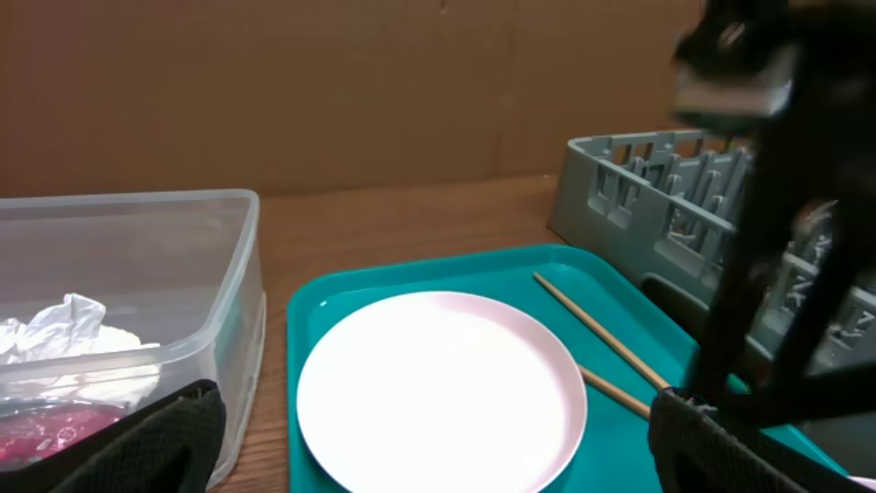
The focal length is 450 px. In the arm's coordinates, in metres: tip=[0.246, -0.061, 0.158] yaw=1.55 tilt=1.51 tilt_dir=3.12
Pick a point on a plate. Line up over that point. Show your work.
Plate: at (438, 390)
Going straight down, the gripper lands: below the image
Gap right in the image ≈ 0.008 m
Gap up in the image ≈ 0.151 m
Image right, in the arm's axes = (cos(yaw), sin(yaw)) = (cos(1.55), sin(1.55)) = (0.021, 1.000)
Image up, in the arm's axes = (-sin(yaw), cos(yaw)) = (-1.000, 0.021)
Move = gap right · image right + gap up · image up = 0.008 · (0.021, 1.000) + 0.151 · (-1.000, 0.021) = (-0.151, 0.011) m
Target = tip + move = (0.246, -0.061) + (-0.151, 0.011) = (0.095, -0.050) m
Distance to move = √((-0.151)² + 0.011²) = 0.151 m
Lined up already (within 0.02 m)? 0.151 ≥ 0.02, so no
